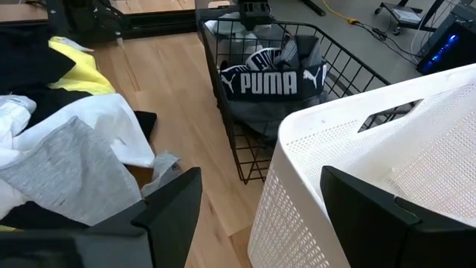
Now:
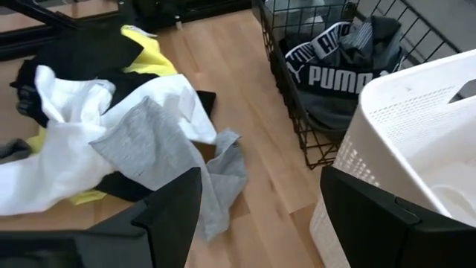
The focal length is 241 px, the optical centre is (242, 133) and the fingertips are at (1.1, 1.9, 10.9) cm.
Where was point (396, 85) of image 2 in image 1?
[312, 118]
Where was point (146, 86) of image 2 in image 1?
[75, 105]
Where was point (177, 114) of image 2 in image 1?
[110, 136]
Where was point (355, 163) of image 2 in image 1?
[278, 189]
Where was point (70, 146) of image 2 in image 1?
out of view
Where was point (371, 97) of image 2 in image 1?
[289, 129]
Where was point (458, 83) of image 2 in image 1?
[362, 117]
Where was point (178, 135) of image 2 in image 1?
[110, 159]
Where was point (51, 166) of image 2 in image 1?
out of view
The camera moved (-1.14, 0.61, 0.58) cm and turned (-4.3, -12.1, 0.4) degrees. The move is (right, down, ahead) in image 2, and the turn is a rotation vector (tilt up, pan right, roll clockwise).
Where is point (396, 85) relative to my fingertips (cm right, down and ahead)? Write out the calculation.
In image 1: (312, 118)
Lens distortion: small
Without the rotation = (312, 118) rotated by (4.3, 12.1, -0.4) degrees = (372, 97)
Disparity in x = 372 - 396 = -24 px
Pixels from centre = 372 - 242 = 130 px
Depth = (focal length * move right - pixels from centre * move ahead) / disparity = (241 * (-1.14) - 130 * 0.58) / (-24) = (-274.74 - 75.4) / (-24) = -350.14 / (-24) = 14.6 cm
Right of the camera ≈ 9.5 cm
Down from the camera ≈ -2.9 cm
Offset = (right, down, depth) - fingertips = (9.5, -2.9, 14.6) - (1.1, 1.9, 10.9) = (8.4, -4.8, 3.7) cm
Between the fingers? no
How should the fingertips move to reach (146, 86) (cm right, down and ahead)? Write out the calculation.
In image 1: (75, 105)
Lens distortion: small
Without the rotation = (75, 105) rotated by (4.3, 12.1, -0.4) degrees = (140, 91)
Disparity in x = 140 - 146 = -6 px, too small to triangulate
Estimated depth ≈ 32.1 cm
Right of the camera = (x - centre x) * depth / focal length = (146 - 242) * 32.1 / 241 = -12.8 cm
Down from the camera = (y - centre y) * depth / focal length = (86 - 133) * 32.1 / 241 = -6.3 cm
Offset = (right, down, depth) - fingertips = (-12.8, -6.3, 32.1) - (1.1, 1.9, 10.9) = (-13.9, -8.2, 21.2) cm
Between the fingers? no
